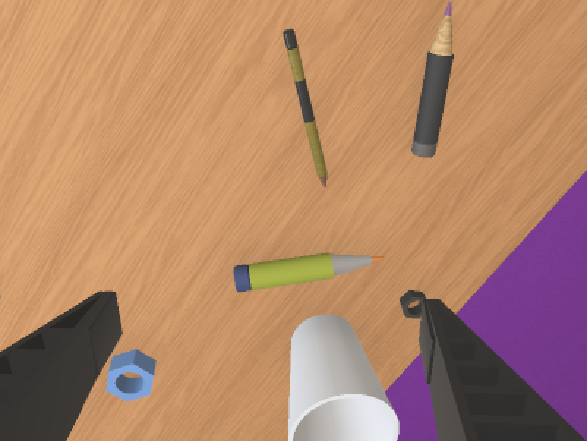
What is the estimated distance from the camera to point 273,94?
14.44 inches

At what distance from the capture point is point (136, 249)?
0.41m

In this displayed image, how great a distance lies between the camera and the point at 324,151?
387 millimetres

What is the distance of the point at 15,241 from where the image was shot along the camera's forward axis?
0.40 m

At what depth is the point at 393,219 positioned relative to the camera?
416 mm

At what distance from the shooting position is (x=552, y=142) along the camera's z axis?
400 mm

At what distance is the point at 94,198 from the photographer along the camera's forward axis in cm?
38.8

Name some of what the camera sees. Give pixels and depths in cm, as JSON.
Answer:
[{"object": "pen", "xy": [305, 104], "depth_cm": 36.4}, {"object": "cup", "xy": [340, 422], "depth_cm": 42.1}, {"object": "marker", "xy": [434, 90], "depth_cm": 35.9}, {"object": "nut", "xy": [410, 299], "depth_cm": 43.8}]

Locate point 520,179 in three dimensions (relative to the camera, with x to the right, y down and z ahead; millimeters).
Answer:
(165, -30, 411)

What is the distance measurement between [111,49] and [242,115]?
8.5 cm

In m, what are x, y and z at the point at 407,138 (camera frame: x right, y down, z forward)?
(0.078, -0.056, 0.389)

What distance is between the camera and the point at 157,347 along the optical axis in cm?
44.8
